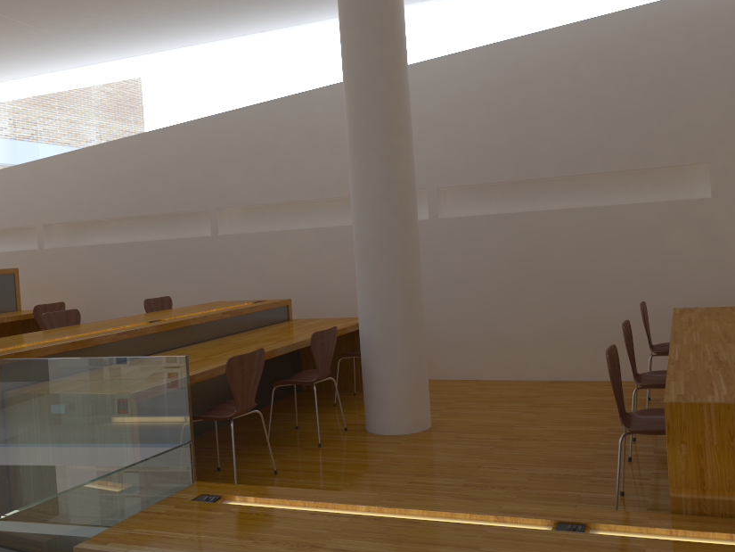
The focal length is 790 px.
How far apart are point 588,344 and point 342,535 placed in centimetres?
413

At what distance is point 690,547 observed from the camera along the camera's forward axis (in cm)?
244

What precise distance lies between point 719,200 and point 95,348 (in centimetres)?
454

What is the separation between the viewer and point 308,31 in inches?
284

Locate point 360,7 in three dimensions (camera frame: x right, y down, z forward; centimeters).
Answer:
(-4, -167, 489)

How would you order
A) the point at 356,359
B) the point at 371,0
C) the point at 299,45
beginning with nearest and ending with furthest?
1. the point at 371,0
2. the point at 356,359
3. the point at 299,45

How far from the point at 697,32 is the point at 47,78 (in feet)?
21.0

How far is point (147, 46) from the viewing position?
24.7ft

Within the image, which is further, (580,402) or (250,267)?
(250,267)

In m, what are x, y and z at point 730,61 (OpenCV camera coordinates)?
(2.67, -1.58, 5.88)

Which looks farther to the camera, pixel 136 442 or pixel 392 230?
pixel 392 230

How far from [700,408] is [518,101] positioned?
165 inches

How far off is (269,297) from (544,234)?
2.60 meters

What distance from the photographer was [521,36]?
6.41 meters

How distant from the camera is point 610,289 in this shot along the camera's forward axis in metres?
6.29

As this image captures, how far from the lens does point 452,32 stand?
674cm

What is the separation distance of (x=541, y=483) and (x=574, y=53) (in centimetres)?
375

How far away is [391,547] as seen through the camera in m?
2.57

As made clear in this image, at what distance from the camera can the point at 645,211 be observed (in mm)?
6155

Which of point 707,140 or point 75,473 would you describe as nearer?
point 75,473

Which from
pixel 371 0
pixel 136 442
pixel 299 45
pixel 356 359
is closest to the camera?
pixel 136 442

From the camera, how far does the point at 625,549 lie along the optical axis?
8.03 ft

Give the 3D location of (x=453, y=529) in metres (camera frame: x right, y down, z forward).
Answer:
(0.29, 0.85, 2.69)
